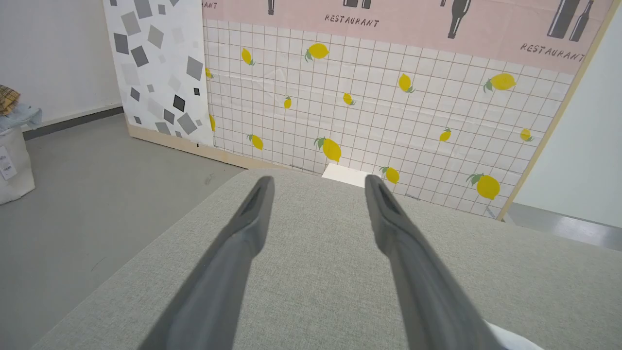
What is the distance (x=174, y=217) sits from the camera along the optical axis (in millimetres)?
823

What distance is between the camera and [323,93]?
2.844 feet

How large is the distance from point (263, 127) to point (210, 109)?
0.26 meters

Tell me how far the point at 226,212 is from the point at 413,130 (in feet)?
2.32

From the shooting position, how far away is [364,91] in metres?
0.82

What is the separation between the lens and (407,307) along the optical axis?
2.55 inches

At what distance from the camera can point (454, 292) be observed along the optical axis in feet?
0.20

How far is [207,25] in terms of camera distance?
0.88 metres

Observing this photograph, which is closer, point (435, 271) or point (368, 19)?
point (435, 271)

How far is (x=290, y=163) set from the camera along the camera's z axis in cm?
103.5

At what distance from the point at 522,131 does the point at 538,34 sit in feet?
0.93

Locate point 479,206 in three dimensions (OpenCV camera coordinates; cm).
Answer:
(63.7, 15.2, 87.2)

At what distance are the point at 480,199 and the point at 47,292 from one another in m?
1.34

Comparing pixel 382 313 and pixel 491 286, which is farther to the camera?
pixel 491 286

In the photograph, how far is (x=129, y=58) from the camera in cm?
103.5

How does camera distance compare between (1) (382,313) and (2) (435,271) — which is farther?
(1) (382,313)

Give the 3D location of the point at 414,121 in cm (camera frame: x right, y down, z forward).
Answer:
(36.2, -15.6, 81.9)

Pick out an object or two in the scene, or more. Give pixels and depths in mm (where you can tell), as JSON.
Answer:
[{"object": "lemon-print tiled panel", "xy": [388, 112], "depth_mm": 830}, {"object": "white bag", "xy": [14, 160]}]
